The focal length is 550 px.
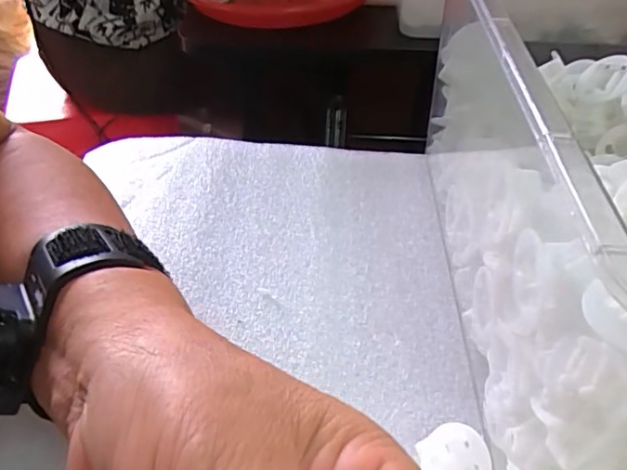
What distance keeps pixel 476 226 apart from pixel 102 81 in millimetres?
761

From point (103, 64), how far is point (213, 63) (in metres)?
0.187

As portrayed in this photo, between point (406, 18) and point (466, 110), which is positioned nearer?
point (466, 110)

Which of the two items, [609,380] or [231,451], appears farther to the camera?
[609,380]

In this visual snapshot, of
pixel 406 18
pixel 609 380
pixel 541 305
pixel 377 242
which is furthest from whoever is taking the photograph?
pixel 406 18

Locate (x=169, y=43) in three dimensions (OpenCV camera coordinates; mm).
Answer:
(-222, -293, 832)

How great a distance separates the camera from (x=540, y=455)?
8.16 inches

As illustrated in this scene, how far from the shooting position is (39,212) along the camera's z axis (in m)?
0.228

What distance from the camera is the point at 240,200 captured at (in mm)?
351

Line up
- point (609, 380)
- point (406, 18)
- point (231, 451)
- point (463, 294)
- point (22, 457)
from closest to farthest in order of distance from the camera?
point (231, 451) < point (609, 380) < point (22, 457) < point (463, 294) < point (406, 18)

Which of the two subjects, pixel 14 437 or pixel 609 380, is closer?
pixel 609 380

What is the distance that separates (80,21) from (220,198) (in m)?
0.610

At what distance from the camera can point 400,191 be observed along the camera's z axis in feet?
1.206

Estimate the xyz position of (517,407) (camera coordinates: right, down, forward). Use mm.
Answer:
(77, 66, 213)

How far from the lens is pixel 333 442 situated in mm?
123

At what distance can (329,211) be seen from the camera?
0.351m

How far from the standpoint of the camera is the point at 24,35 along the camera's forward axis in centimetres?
144.2

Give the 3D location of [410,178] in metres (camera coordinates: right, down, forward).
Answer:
(0.064, -0.038, 0.377)

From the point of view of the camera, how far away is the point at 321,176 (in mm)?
375

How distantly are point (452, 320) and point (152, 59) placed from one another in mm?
706

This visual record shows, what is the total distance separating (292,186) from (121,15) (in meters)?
0.588

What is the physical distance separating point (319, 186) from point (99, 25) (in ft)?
1.985

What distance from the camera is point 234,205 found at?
1.140 ft
